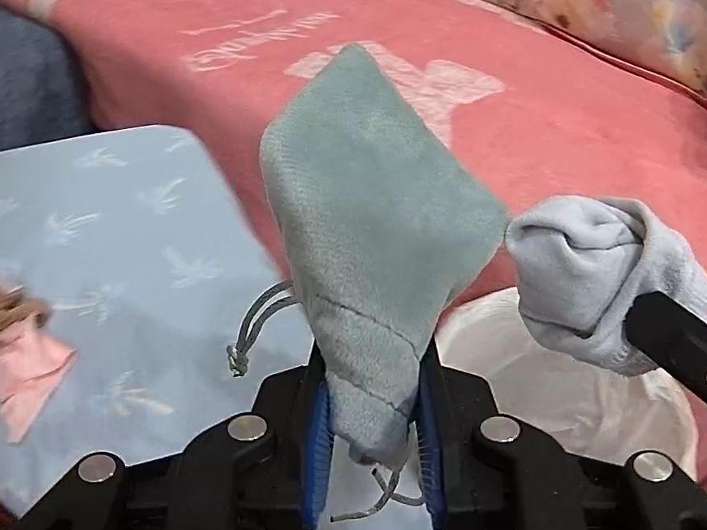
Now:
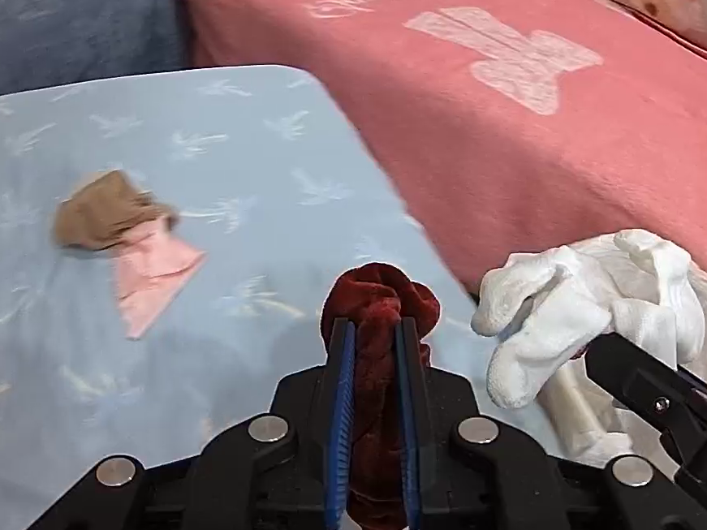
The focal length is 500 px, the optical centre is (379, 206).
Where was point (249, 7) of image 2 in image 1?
[132, 61]
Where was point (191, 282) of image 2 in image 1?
[64, 381]
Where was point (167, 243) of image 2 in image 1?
[38, 343]
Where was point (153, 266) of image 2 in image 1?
[26, 368]
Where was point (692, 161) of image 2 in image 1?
[602, 191]
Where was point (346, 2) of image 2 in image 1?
[227, 50]
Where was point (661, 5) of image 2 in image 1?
[572, 16]
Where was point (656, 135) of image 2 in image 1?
[561, 167]
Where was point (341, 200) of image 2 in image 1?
[212, 279]
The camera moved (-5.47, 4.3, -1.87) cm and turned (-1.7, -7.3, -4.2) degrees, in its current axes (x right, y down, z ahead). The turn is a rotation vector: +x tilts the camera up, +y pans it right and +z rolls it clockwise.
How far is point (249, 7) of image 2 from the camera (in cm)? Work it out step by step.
Same point in image 1: (132, 61)
Lens distortion: too large to triangulate
Depth ≈ 61.9 cm
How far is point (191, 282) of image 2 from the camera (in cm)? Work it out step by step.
Same point in image 1: (64, 381)
Lens distortion: too large to triangulate
Depth ≈ 31.5 cm
